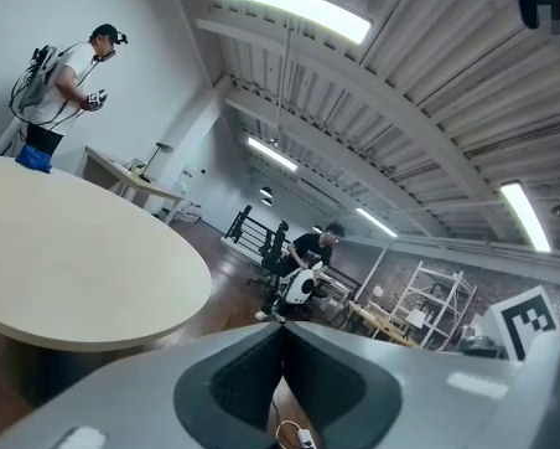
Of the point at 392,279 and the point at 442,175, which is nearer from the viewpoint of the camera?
the point at 442,175

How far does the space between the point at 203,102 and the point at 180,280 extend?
9.911 ft

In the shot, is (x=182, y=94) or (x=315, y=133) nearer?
(x=182, y=94)

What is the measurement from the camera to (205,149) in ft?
11.886

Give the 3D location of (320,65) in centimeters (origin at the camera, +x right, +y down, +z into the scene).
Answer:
(35.9, -147.3, 142.4)

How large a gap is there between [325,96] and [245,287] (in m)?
2.817

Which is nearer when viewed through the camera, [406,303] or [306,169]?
[406,303]

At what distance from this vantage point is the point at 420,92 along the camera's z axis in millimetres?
1305

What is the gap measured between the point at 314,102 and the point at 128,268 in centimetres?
274.8

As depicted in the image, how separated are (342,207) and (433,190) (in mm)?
2155

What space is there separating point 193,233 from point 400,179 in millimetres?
3974

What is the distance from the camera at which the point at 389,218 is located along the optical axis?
401.0cm

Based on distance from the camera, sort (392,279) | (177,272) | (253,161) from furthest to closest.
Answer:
(253,161), (392,279), (177,272)

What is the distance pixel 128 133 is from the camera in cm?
174.2

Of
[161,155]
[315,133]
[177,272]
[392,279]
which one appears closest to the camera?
[177,272]

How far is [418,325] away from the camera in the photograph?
1387mm

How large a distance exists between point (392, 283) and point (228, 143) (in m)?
5.086

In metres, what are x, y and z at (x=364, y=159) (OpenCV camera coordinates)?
(1.374, -1.078, 2.823)

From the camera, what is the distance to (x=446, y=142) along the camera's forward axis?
1429 mm

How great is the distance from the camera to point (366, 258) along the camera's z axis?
4.470 metres

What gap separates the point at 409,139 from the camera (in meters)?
1.911

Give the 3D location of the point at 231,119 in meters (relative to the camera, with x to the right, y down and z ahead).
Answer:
(-1.031, -2.221, 3.643)

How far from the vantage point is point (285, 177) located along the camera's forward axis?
439.9 centimetres
